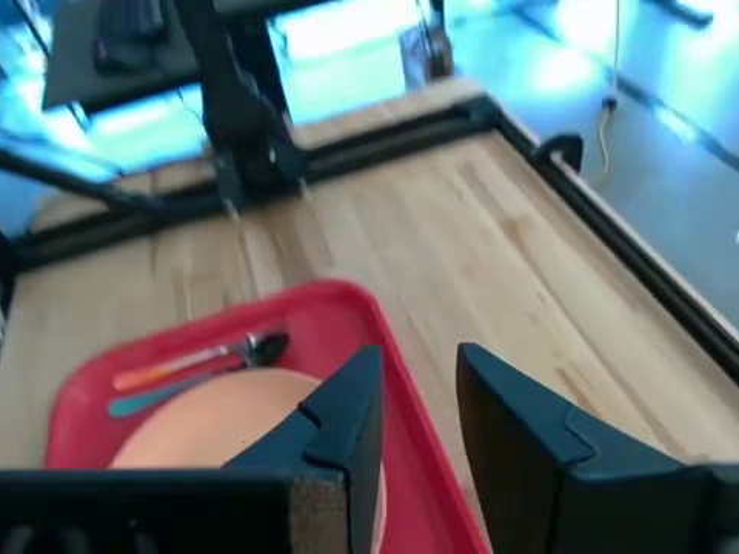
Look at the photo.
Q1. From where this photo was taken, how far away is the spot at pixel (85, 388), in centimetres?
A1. ~53.6 centimetres

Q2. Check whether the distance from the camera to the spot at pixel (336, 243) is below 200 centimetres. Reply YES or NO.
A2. YES

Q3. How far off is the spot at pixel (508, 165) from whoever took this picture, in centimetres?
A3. ~71.2 centimetres

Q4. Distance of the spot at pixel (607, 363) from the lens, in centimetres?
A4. ~48.8 centimetres

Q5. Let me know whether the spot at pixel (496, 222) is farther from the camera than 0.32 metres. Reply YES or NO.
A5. YES

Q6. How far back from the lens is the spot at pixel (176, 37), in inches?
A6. ~39.6 inches

